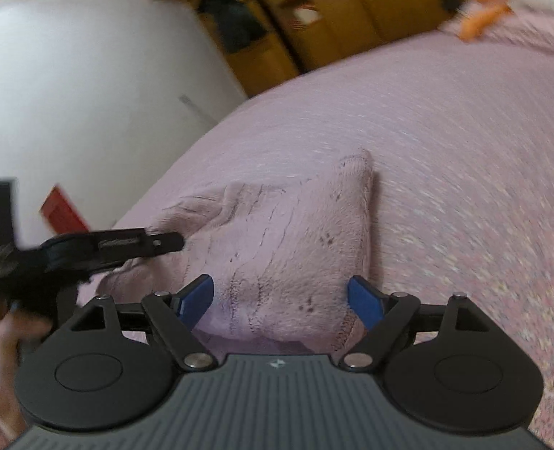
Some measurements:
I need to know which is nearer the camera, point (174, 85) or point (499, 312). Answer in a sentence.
Between point (174, 85) and point (499, 312), the one closer to the camera is point (499, 312).
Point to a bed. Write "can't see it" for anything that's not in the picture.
(442, 141)
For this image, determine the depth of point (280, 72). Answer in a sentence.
Point (280, 72) appears at a camera distance of 3.31 m.
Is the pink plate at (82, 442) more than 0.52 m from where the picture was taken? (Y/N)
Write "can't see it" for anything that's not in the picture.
can't see it
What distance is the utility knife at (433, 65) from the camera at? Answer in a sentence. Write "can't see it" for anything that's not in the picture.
can't see it
